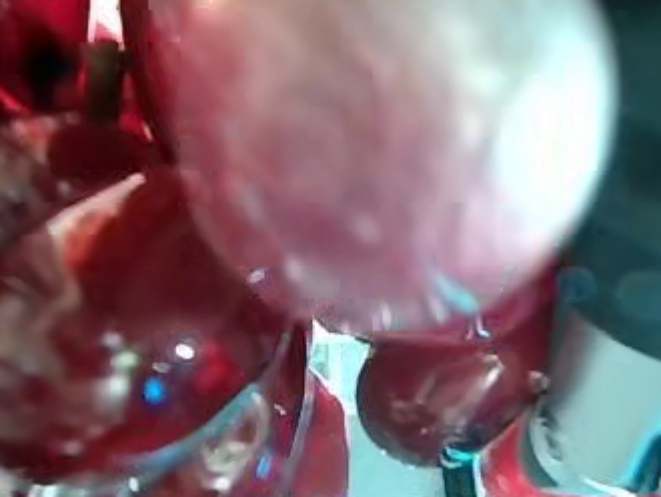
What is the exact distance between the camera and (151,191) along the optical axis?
0.225ft

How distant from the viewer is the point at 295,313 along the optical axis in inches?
2.61

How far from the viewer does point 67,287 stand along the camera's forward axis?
6.3cm

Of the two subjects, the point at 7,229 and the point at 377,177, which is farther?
the point at 7,229

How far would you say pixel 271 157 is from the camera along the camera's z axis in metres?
0.056

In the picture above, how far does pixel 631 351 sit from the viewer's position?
2.46 inches

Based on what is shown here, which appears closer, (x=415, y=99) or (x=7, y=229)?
(x=415, y=99)

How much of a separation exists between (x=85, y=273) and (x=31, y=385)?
1.2 centimetres

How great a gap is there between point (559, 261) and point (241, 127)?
36 millimetres

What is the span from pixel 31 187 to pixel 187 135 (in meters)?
0.025

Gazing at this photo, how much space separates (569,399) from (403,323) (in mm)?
26

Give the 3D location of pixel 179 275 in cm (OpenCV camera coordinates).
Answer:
(-1.5, 0.3, 6.5)

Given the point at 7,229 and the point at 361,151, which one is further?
the point at 7,229

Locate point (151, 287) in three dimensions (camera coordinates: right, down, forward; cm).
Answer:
(-1.8, 0.4, 6.4)

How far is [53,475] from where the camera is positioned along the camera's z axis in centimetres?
6.5

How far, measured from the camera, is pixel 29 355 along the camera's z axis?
0.206 feet

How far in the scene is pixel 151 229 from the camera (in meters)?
0.066

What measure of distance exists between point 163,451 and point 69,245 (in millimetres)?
24

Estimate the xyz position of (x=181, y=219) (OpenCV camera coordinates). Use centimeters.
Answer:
(-1.5, -0.3, 6.7)

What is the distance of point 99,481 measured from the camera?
0.067 metres
